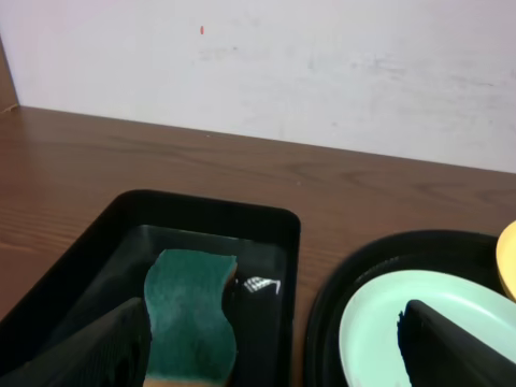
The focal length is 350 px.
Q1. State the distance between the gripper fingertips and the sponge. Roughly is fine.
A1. 159 mm

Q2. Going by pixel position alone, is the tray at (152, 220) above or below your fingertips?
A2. above

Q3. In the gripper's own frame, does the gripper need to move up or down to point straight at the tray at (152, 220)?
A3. down

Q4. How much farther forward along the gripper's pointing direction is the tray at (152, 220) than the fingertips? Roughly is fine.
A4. 256 mm

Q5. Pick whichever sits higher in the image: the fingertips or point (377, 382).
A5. the fingertips

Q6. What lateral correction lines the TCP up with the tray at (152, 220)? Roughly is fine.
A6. 134 mm to the left

